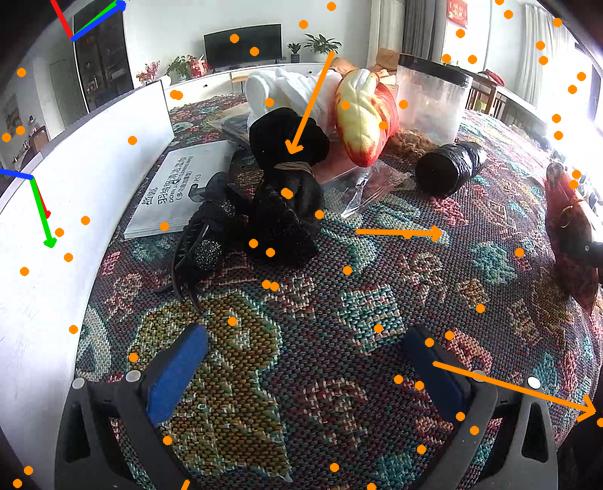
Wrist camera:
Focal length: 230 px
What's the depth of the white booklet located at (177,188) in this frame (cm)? 15.3
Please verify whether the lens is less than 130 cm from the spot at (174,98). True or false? False.
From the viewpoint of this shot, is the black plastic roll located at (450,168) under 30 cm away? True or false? True.
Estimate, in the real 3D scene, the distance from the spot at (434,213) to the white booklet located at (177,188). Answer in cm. 20.8
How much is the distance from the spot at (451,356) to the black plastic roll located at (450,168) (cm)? 15.4
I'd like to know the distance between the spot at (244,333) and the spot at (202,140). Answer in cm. 26.6
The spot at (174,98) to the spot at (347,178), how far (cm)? 292.3
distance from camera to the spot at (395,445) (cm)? 7.6
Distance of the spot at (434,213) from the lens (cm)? 17.1
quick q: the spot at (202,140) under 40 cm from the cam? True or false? True.
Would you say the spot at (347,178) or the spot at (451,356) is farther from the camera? spot at (347,178)
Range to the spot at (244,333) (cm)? 11.3
